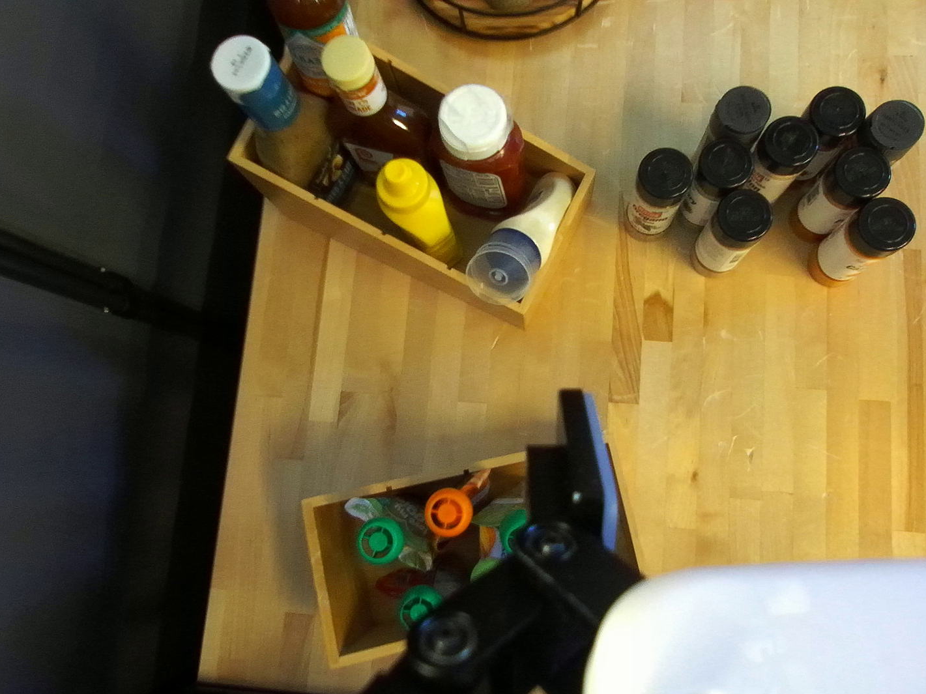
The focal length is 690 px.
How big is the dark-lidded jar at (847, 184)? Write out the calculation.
Real size: about 10.1 cm
Edge pixels: (792, 228), (883, 156)
Size in the image = sqrt((883 - 792)^2 + (228 - 156)^2) = 116 px
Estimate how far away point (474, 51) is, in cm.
69.8
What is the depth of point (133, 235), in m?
0.750
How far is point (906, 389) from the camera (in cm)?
62.1
